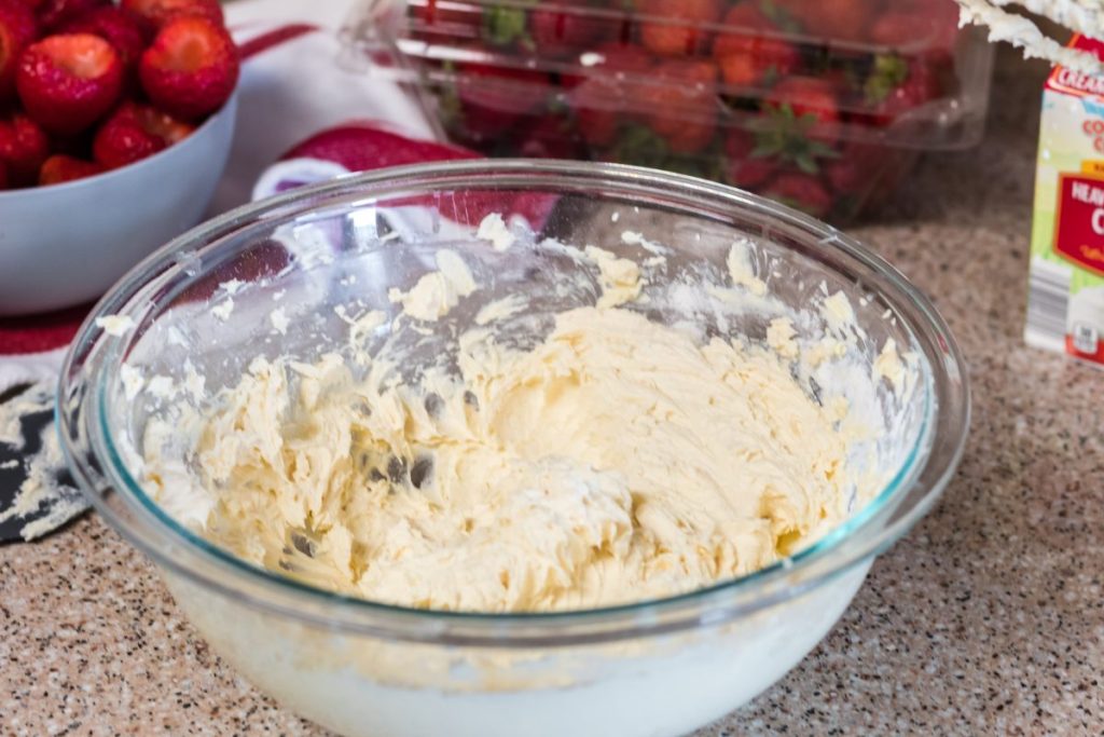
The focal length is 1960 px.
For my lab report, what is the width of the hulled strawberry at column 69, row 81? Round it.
Maybe 3 cm.
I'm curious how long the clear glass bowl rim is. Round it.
Around 24 cm long.
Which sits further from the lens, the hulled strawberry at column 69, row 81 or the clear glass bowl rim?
the hulled strawberry
